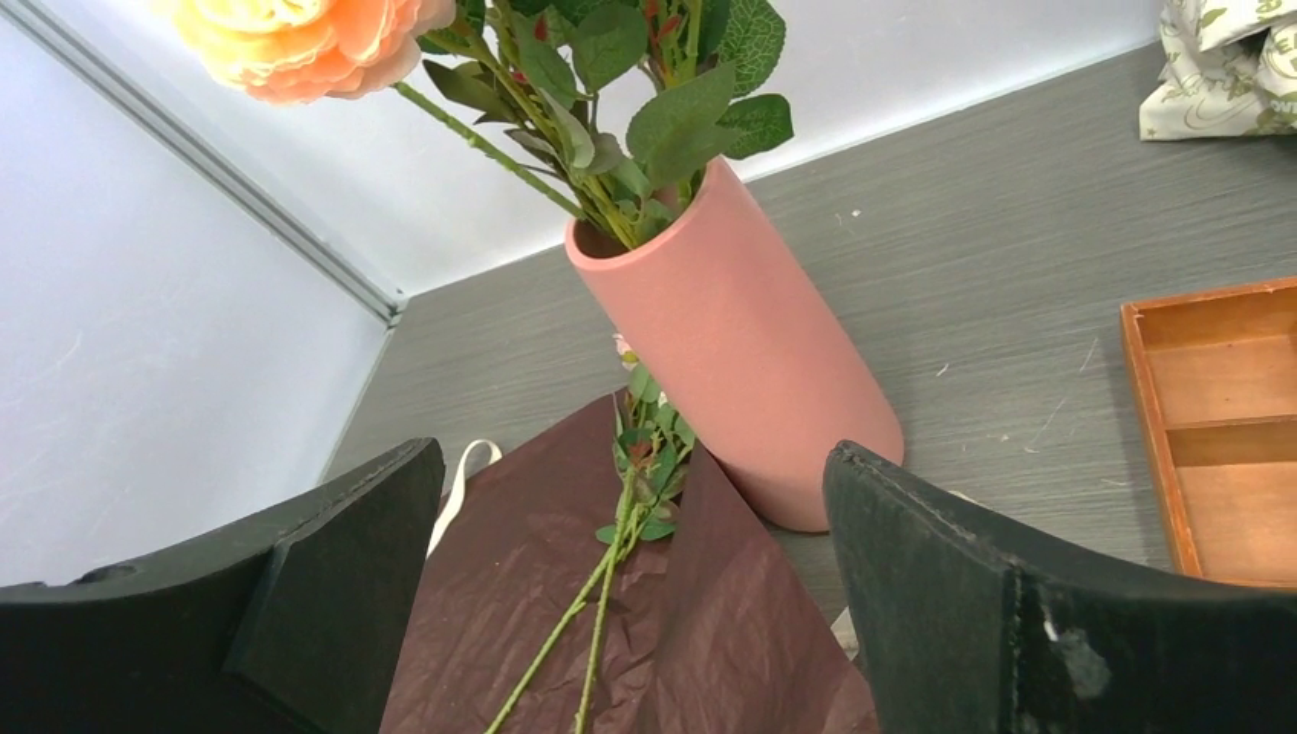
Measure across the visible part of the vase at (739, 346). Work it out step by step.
Actual size ≈ 10.3 cm
Edges: (667, 398), (817, 291)
Size in pixels = √((817 − 667)² + (398 − 291)²) = 184 px
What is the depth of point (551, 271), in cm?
87.0
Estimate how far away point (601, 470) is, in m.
0.61
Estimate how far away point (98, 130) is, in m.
0.80
